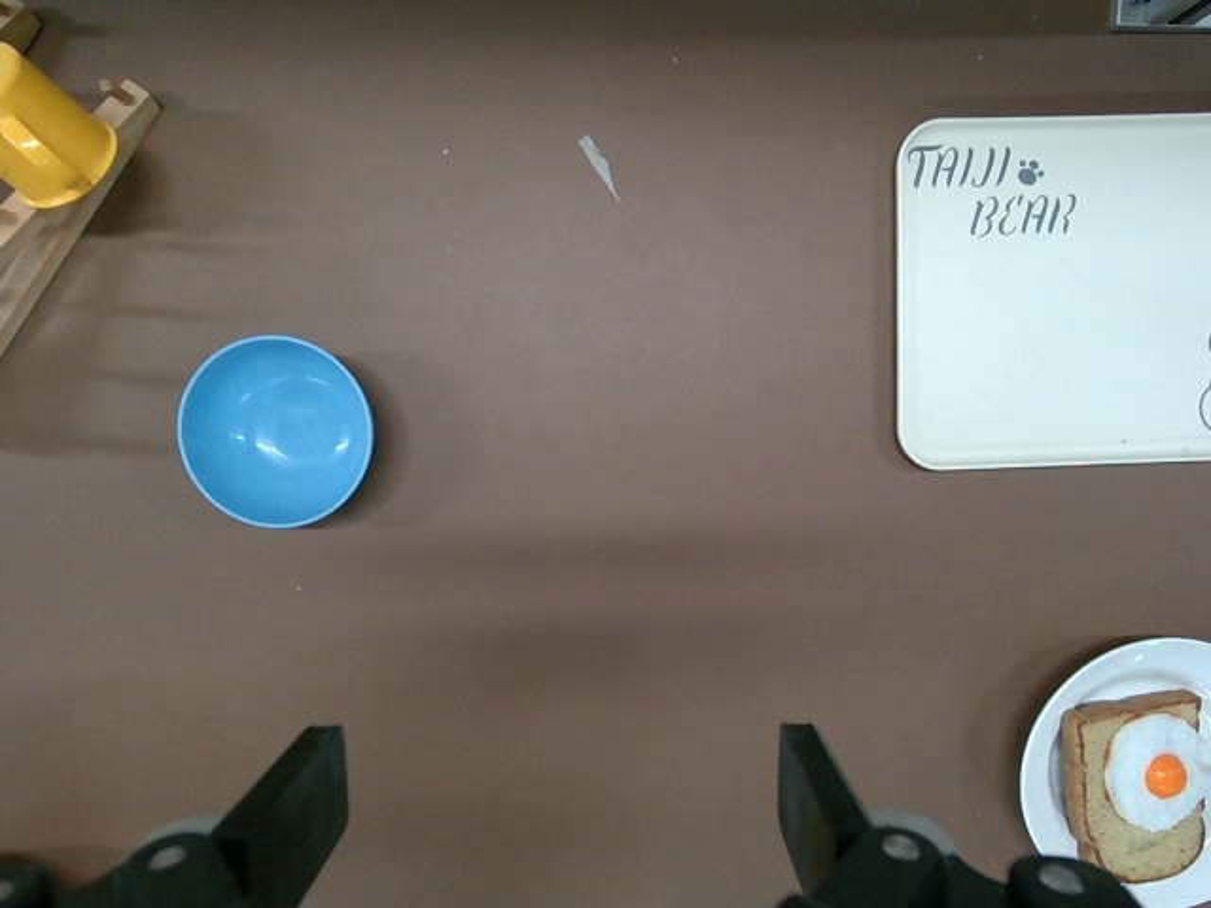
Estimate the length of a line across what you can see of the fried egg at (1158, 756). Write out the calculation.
Actual size ≈ 9.1 cm
Opposite edges: (1158, 714), (1158, 831)
Size in pixels = 831 - 714 = 117 px
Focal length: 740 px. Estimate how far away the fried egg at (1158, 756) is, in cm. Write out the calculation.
Distance = focal length * actual size / size in pixels = 740 * 9.1 / 117 = 57.6 cm
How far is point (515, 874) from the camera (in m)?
0.593
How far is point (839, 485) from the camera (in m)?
0.575
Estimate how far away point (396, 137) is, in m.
0.545
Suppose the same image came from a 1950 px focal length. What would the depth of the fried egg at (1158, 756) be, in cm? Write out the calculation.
Distance = focal length * actual size / size in pixels = 1950 * 9.1 / 117 = 151.7 cm
